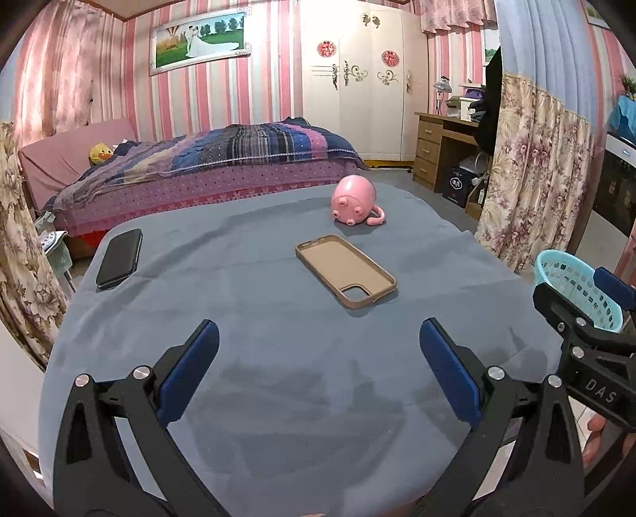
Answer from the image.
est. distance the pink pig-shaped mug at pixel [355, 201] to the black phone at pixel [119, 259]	16.7 in
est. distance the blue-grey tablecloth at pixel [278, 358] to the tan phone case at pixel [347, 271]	5.9 in
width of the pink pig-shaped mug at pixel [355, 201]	3.4 in
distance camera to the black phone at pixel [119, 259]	12.6 in
